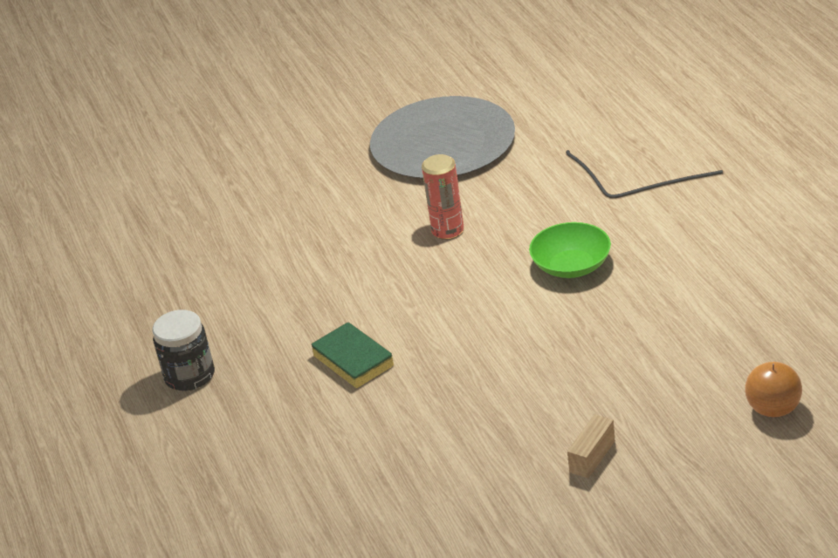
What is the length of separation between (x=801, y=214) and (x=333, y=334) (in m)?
0.759

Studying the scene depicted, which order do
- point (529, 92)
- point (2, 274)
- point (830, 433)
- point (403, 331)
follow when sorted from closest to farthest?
1. point (830, 433)
2. point (403, 331)
3. point (2, 274)
4. point (529, 92)

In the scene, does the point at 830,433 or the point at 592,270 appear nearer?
the point at 830,433

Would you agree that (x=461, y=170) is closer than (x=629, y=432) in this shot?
No

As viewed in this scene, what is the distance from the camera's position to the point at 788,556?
7.523 feet

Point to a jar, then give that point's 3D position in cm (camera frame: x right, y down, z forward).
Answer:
(182, 350), at (-34.3, 10.4, 264.5)

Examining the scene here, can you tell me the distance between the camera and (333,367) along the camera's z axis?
2684 mm

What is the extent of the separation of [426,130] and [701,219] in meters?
0.548

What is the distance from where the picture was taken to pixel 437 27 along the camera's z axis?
3450 millimetres

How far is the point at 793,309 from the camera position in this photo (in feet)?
8.761

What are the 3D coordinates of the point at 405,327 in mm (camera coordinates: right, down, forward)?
(-20, 73, 2751)

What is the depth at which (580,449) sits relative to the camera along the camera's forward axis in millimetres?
2437

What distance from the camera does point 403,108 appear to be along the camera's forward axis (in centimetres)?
320.7

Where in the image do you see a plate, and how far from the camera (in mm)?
[443, 132], 3153 mm

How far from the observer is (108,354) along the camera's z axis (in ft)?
9.155

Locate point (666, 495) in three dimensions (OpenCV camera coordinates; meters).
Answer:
(0.326, 0.286, 2.404)

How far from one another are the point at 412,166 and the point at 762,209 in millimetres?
592

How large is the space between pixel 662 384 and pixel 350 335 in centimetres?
47.1

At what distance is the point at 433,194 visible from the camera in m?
2.860
